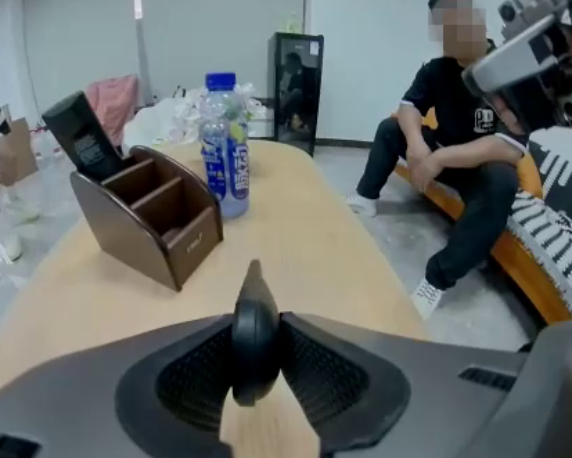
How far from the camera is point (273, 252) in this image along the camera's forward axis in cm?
27.7

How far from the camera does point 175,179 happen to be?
22.8 centimetres

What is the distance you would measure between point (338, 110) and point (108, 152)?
2.387m

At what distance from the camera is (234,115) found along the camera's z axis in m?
0.238

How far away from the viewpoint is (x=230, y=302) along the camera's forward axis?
0.210m

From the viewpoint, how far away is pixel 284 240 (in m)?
0.298

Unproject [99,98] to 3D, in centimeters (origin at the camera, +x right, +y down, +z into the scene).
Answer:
(-192.1, -136.3, 144.4)

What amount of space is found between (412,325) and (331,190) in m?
0.297

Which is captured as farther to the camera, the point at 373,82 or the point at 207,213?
the point at 373,82

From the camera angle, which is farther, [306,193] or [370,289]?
[306,193]

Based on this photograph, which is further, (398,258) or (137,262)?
(398,258)

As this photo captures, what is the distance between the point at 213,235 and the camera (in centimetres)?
25.9

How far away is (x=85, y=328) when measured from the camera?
148 mm

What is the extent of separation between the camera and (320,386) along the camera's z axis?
0.077 m

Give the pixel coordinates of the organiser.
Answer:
[147,219]

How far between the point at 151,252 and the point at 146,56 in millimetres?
2595

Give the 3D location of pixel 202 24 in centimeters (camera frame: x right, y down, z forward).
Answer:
(-76.2, -205.0, 144.4)

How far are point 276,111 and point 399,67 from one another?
1.620 metres
